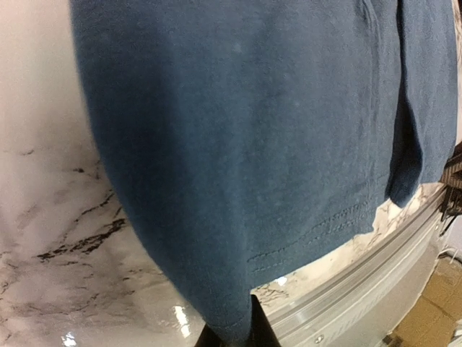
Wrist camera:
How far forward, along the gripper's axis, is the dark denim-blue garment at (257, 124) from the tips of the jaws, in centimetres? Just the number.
0.8

